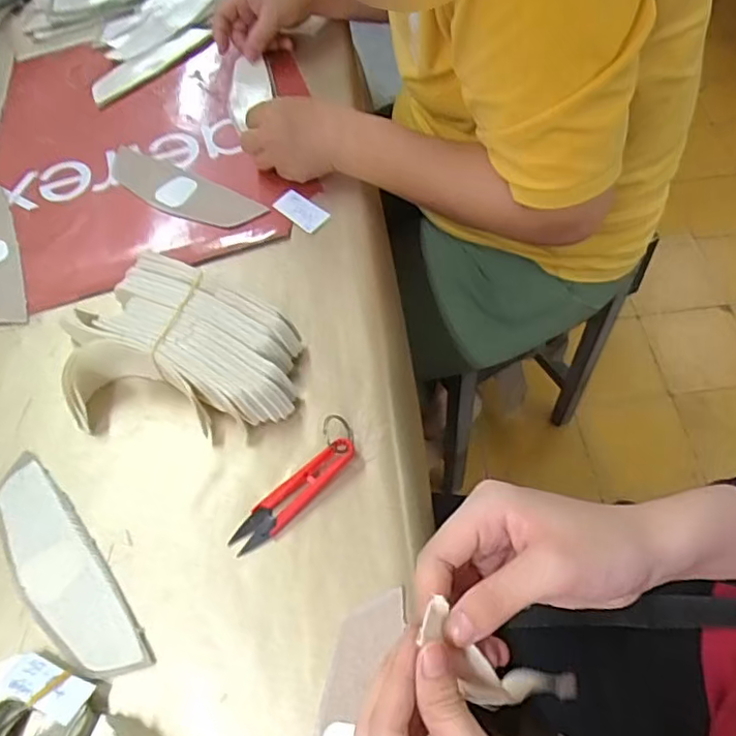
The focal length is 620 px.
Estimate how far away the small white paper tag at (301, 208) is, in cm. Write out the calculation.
Edge pixels: (280, 196), (322, 226)
True size ≈ 4.7 cm
Size in the image = √((322 - 280)² + (226 - 196)²) = 52 px
Distance from the camera = focal length · true size / size in the image = 620 · 4.7 / 52 = 56.0 cm
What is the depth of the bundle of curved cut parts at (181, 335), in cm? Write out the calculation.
Edge pixels: (73, 346), (303, 346)
True size ≈ 17.4 cm
Size in the image = 303 - 73 = 230 px
Distance from the camera = focal length · true size / size in the image = 620 · 17.4 / 230 = 46.9 cm
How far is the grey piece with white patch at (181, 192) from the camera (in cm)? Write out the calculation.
Edge pixels: (112, 156), (255, 220)
True size ≈ 15.0 cm
Size in the image = √((255 - 112)² + (220 - 156)²) = 157 px
Distance from the camera = focal length · true size / size in the image = 620 · 15.0 / 157 = 59.2 cm
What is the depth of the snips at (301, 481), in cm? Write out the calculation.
Edge pixels: (346, 420), (237, 557)
True size ≈ 12.1 cm
Size in the image = √((346 - 237)² + (557 - 420)²) = 175 px
Distance from the camera = focal length · true size / size in the image = 620 · 12.1 / 175 = 42.9 cm
